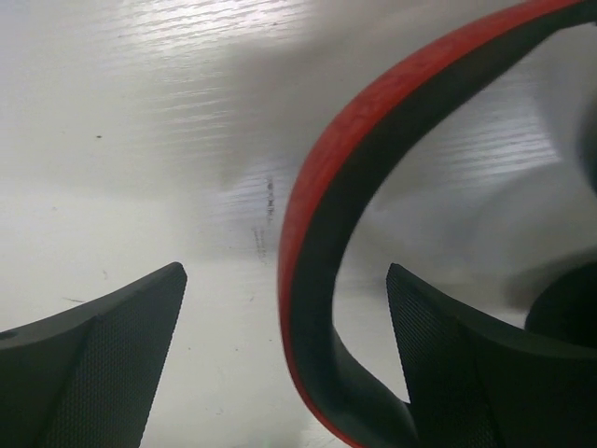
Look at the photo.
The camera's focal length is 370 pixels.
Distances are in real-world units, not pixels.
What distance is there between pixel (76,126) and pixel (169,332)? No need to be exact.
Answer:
Approximately 4 inches.
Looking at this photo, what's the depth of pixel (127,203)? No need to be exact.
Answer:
Approximately 7 inches.
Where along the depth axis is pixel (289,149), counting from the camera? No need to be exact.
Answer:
Approximately 6 inches.
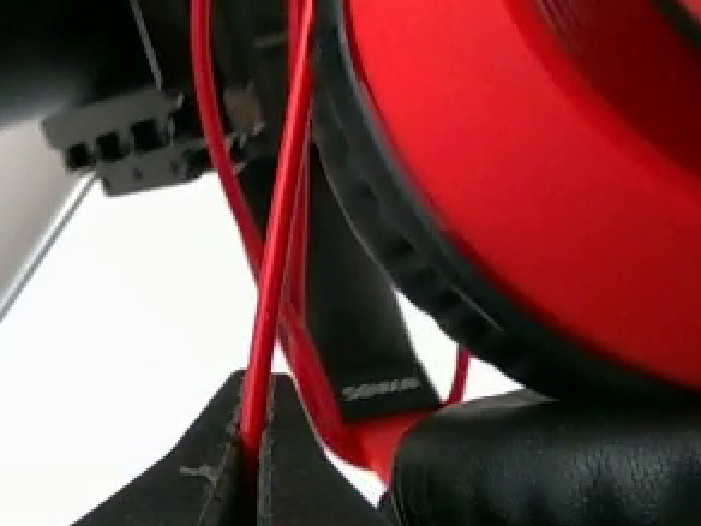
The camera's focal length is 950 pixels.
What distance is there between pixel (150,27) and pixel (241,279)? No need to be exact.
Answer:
Approximately 13 inches.
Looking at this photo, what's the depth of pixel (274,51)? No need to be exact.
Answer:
Approximately 7 inches.
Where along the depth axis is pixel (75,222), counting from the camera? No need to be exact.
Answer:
Approximately 24 inches.
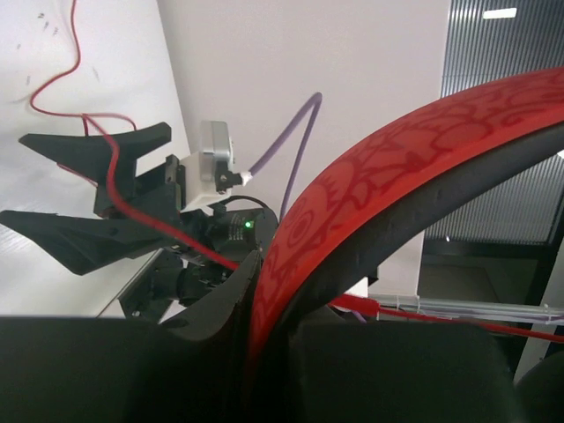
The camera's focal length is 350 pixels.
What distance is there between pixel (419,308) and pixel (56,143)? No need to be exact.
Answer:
Approximately 34 inches.
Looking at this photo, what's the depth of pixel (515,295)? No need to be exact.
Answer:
Approximately 110 inches.
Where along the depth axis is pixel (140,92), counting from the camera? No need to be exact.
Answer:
Approximately 25 inches.
